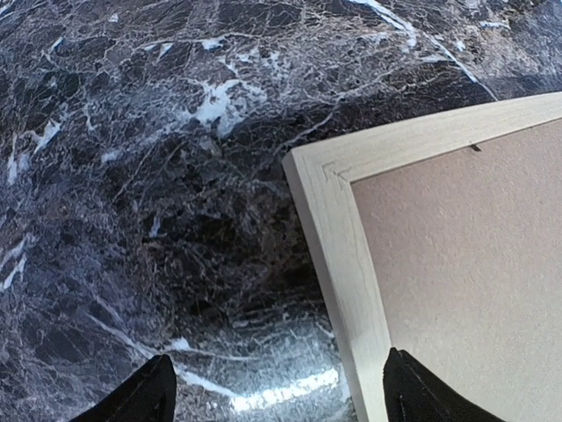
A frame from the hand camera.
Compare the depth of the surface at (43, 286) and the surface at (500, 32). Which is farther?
the surface at (500, 32)
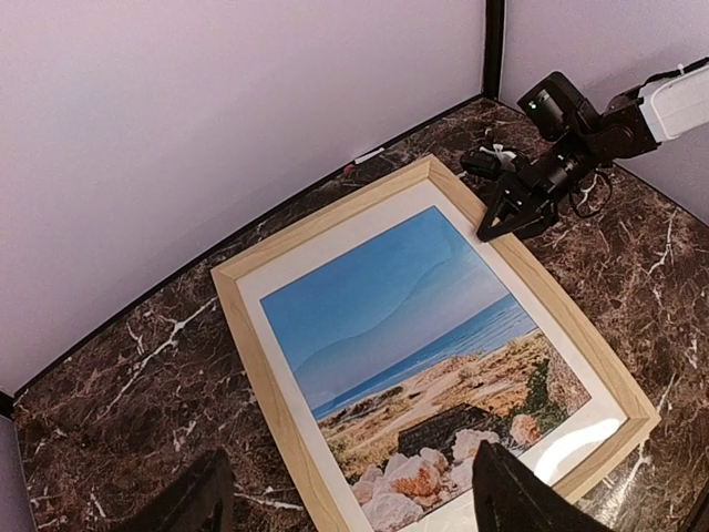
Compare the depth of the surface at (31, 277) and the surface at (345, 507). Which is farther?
the surface at (31, 277)
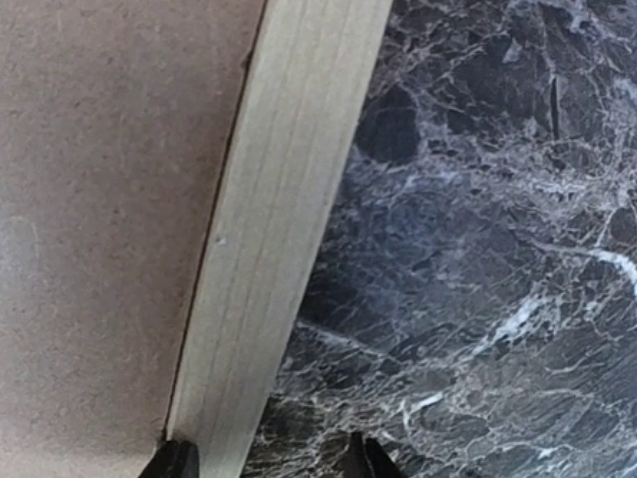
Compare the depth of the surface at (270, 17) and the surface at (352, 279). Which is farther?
the surface at (352, 279)
